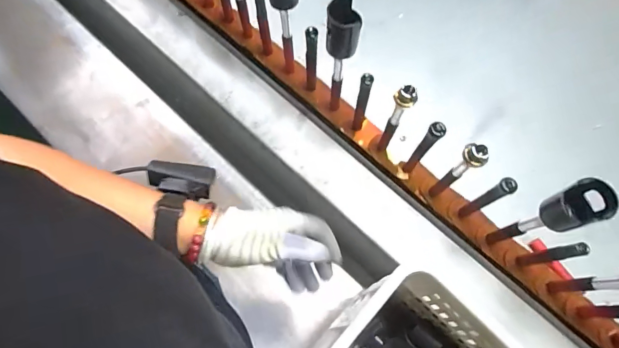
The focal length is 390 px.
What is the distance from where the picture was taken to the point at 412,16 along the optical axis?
0.768m

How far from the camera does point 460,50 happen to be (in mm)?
729

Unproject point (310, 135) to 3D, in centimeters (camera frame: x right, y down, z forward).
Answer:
(0.1, -6.7, 67.4)

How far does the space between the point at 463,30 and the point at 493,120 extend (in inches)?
7.25

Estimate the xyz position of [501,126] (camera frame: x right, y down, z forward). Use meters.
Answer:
(0.340, -0.084, 0.692)

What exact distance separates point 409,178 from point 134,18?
607mm

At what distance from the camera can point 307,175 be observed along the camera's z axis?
64.3cm

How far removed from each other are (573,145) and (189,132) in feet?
2.492

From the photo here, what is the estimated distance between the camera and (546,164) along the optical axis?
675 mm

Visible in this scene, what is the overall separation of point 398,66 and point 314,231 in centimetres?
44.8

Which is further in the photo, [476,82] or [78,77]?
[78,77]

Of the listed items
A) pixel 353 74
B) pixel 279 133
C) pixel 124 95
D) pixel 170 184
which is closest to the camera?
pixel 170 184

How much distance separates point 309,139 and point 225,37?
257 millimetres

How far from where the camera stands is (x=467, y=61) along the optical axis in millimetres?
724

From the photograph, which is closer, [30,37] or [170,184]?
[170,184]

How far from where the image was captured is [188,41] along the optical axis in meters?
0.739

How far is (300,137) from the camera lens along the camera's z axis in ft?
2.205

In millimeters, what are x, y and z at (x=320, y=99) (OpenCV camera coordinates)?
(20, -130, 683)

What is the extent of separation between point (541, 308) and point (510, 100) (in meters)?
0.353

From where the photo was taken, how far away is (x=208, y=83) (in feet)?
2.355

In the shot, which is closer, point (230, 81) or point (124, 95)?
point (230, 81)

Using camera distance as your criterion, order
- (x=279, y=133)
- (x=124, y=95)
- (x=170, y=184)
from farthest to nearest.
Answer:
(x=124, y=95) > (x=279, y=133) > (x=170, y=184)

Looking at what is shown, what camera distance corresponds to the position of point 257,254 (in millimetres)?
398
